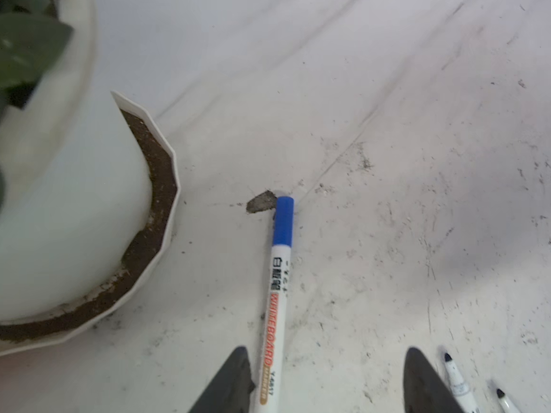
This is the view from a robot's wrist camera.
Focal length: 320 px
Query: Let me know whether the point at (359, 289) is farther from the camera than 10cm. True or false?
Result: true
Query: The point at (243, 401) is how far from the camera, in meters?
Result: About 0.09m.
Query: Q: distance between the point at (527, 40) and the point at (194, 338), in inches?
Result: Best guess: 17in.
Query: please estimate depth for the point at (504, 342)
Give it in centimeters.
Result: The point at (504, 342) sits about 22cm away.
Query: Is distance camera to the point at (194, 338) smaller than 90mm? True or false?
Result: false
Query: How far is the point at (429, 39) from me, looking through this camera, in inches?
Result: About 12in.
